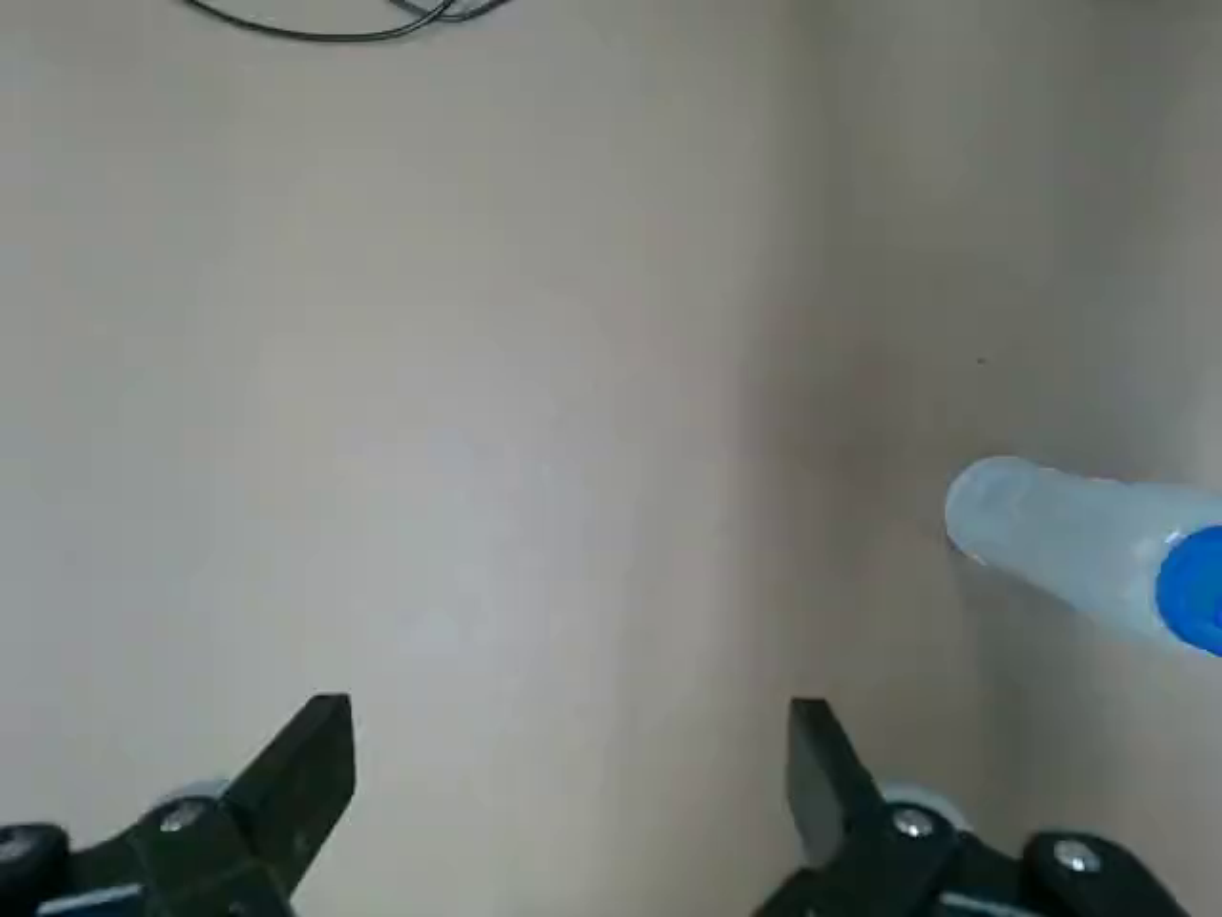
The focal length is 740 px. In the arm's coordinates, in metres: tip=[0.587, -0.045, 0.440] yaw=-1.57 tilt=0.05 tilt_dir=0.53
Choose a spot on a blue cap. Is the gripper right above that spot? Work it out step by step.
Blue cap: pixel (1190, 574)
Spot straight below the gripper: (628, 489)
Gap right in the image: about 0.275 m
Gap up in the image: about -0.016 m
Image right, in the arm's axes = (cos(yaw), sin(yaw)) = (cos(-1.57), sin(-1.57)) = (0.001, -1.000)
Image up, in the arm's axes = (-sin(yaw), cos(yaw)) = (1.000, 0.001)
Move = gap right * image right + gap up * image up = 0.275 * (0.001, -1.000) + (-0.016) * (1.000, 0.001) = (-0.016, -0.275) m
New position = tip + move = (0.587, -0.045) + (-0.016, -0.275) = (0.571, -0.320) m
Length of the move = sqrt((-0.016)^2 + (-0.275)^2) = 0.275 m
Lined up (within 0.02 m)? 0.275 >= 0.02, so no
